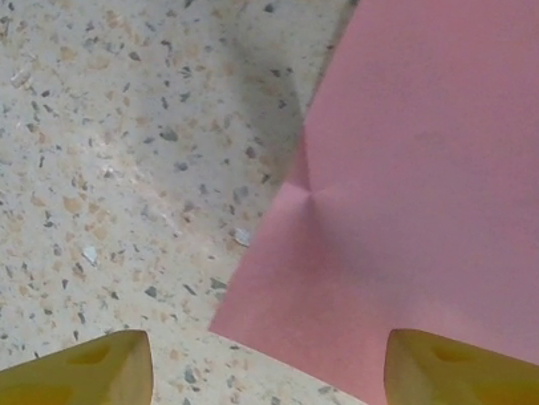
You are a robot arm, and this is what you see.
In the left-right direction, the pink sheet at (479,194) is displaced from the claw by 45 mm to the right.
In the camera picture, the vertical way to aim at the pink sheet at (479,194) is up.
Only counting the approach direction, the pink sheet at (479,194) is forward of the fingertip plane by 27 mm.
